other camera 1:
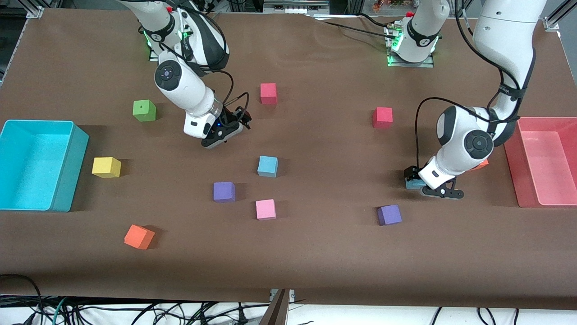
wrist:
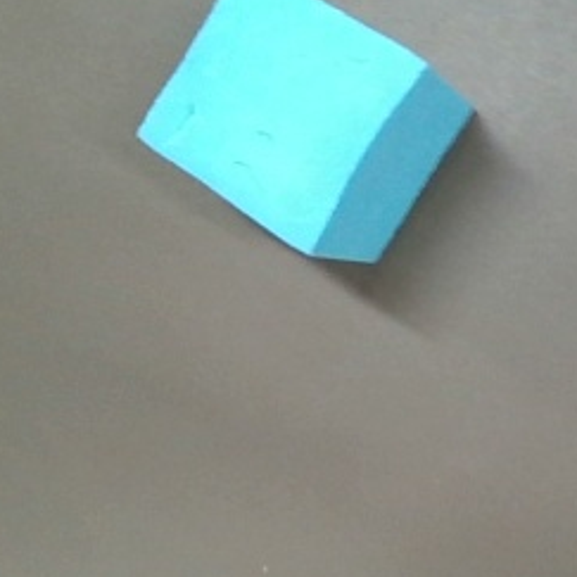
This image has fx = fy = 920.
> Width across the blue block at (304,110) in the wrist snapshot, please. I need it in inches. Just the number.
3.2
